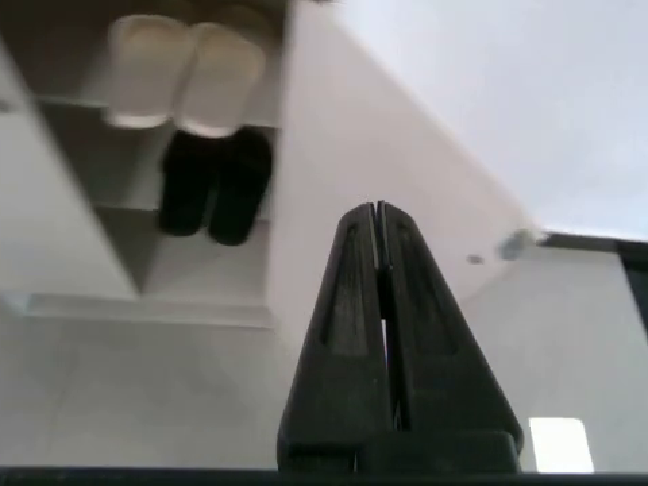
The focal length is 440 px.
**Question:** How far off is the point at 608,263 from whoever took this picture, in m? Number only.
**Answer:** 1.30

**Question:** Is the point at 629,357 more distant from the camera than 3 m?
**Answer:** Nope.

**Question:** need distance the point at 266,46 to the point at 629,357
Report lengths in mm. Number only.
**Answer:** 1235

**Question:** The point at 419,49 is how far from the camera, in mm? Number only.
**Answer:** 690

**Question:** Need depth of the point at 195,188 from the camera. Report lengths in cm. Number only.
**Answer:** 78

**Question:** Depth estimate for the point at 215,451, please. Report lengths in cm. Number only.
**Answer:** 95

